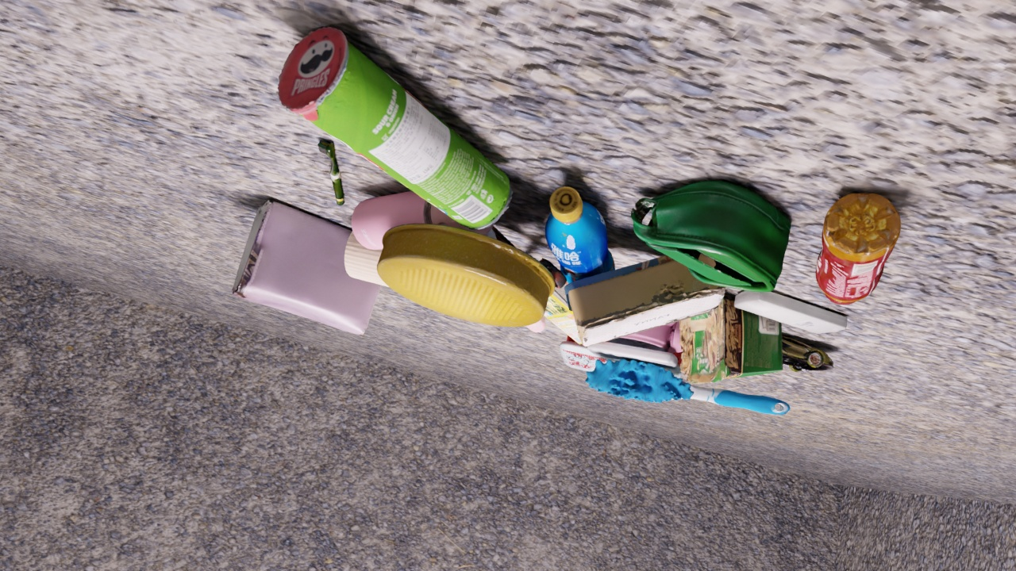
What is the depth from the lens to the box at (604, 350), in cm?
121.5
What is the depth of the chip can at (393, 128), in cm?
63.3
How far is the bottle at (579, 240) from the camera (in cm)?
78.7
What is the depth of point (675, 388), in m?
1.094
